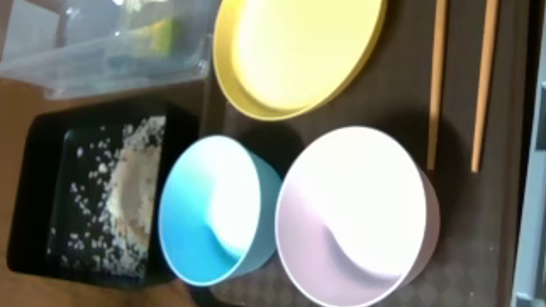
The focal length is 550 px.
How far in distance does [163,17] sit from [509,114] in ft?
1.078

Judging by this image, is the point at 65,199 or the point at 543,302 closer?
the point at 543,302

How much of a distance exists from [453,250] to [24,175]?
1.758ft

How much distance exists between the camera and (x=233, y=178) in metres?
0.479

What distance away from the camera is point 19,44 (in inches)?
28.68

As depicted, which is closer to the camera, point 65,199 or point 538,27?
point 538,27

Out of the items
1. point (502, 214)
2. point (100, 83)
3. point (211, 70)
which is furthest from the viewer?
point (100, 83)

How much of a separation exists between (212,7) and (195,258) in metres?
0.252

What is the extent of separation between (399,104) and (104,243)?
0.374 metres

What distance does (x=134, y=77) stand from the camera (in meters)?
0.618

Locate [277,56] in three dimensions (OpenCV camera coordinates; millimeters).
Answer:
(6, -85, 491)

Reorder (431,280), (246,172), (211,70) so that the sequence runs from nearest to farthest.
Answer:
(431,280), (246,172), (211,70)

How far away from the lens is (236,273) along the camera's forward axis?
42.7 cm

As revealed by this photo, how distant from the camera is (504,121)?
338 millimetres

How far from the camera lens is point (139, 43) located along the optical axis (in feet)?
1.671

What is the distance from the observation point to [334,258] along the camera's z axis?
0.391 metres

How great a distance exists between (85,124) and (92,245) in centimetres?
14.8

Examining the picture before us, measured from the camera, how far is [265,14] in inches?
20.10

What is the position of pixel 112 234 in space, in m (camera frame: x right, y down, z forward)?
(-0.167, 0.087, 0.609)

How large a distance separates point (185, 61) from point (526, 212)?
0.406 meters

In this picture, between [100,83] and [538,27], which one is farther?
[100,83]

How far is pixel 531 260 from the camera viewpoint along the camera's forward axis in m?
0.221

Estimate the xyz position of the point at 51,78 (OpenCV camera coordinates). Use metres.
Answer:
(-0.258, -0.088, 0.695)
